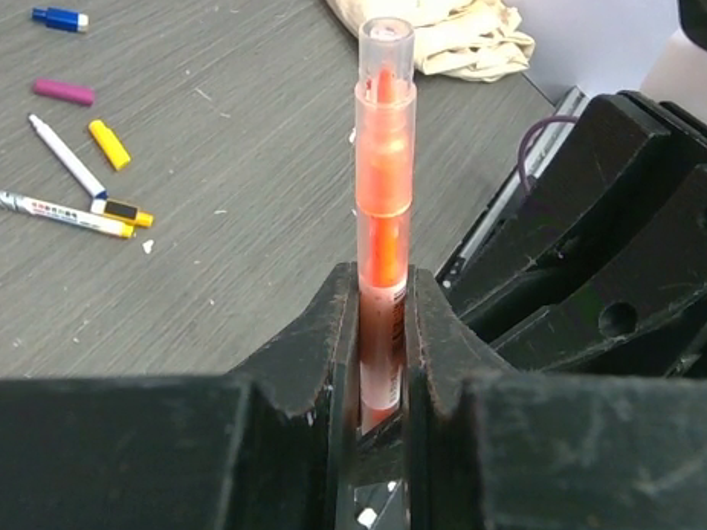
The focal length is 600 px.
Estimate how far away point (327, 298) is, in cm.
11.9
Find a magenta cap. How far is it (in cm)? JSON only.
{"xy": [51, 89], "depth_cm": 45.3}
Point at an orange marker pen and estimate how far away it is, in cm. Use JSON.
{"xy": [387, 40], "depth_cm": 9.7}
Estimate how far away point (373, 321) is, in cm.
12.6
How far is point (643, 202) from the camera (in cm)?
16.5
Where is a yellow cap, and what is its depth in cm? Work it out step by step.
Pixel: (101, 132)
Endpoints: (95, 121), (124, 166)
Apparent size = √((124 - 95)² + (166 - 121)²) = 54 px
Actual size ≈ 4.2 cm
Depth = focal length × actual size / apparent size = 600 × 4.2 / 54 = 46.7 cm
